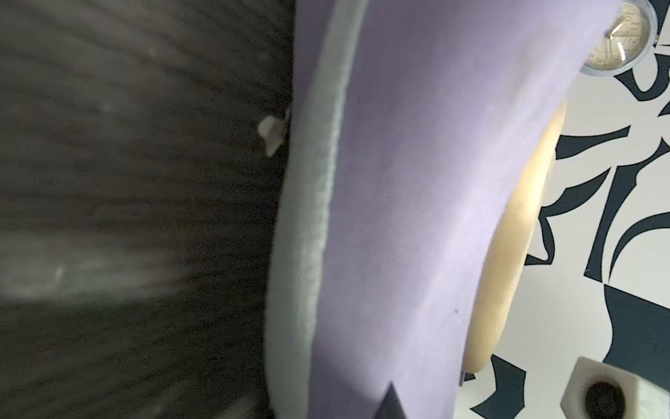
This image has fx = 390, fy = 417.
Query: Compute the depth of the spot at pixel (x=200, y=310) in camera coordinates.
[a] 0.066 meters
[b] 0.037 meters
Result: a
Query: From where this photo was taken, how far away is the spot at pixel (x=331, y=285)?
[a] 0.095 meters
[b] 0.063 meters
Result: b
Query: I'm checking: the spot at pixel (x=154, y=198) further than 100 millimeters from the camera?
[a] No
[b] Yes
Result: a
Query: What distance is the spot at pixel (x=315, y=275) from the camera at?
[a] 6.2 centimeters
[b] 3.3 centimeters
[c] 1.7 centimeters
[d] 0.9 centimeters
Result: a
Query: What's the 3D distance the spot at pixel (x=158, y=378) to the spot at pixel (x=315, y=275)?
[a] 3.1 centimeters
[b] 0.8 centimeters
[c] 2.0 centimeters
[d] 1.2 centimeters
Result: a
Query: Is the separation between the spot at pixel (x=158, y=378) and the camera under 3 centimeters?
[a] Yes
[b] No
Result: b
